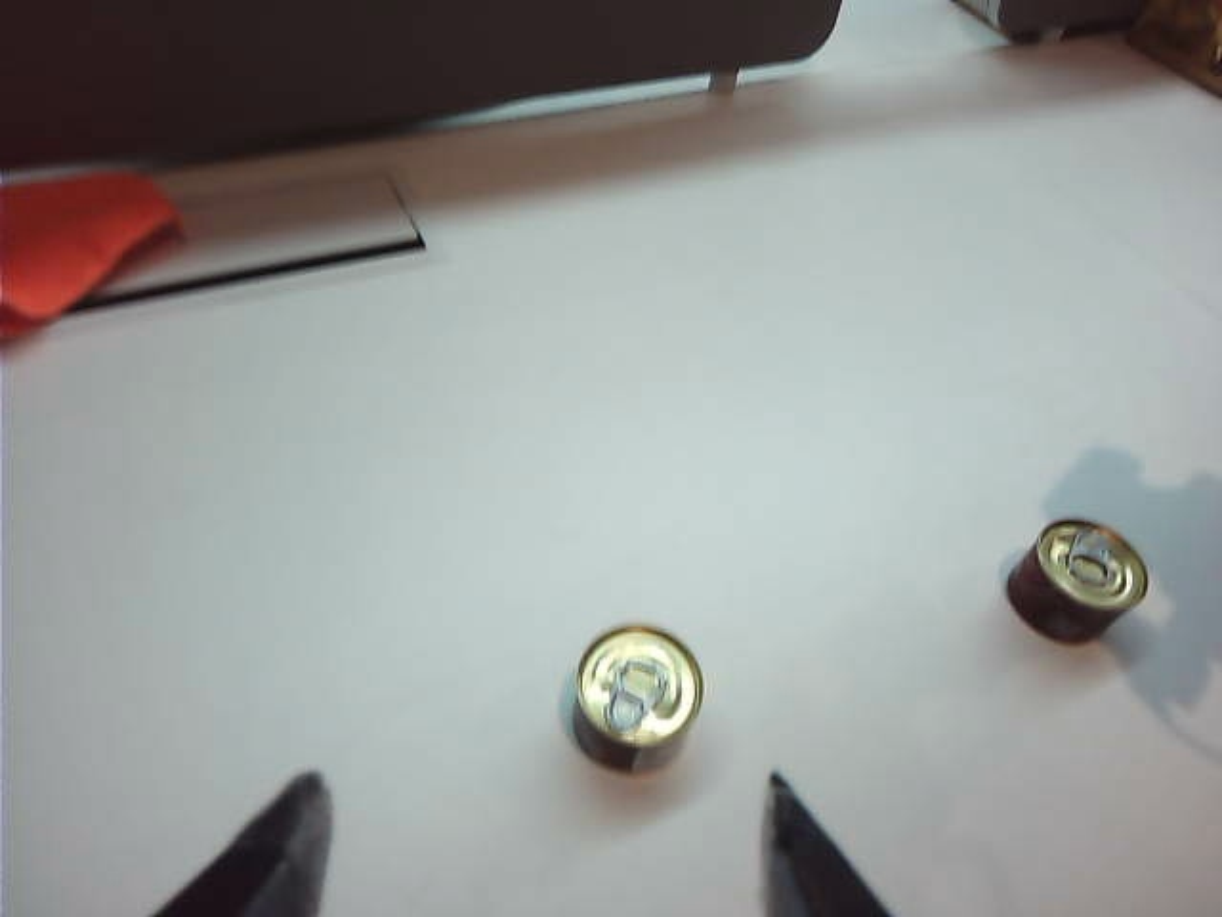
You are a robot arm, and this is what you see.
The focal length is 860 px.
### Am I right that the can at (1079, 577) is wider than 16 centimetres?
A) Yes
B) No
B) No

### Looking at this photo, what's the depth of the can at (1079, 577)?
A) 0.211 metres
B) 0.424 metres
B) 0.424 metres

